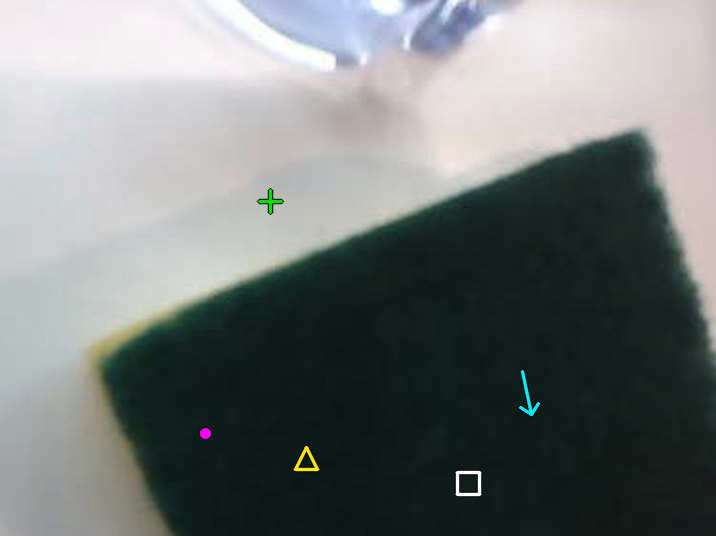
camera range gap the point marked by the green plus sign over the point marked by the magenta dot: 2.2cm
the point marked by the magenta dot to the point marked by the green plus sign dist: 3.6cm
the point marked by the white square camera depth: 10.6cm
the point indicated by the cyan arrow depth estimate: 11.1cm
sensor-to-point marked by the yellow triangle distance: 10.0cm
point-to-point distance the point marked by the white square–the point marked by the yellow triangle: 2.1cm
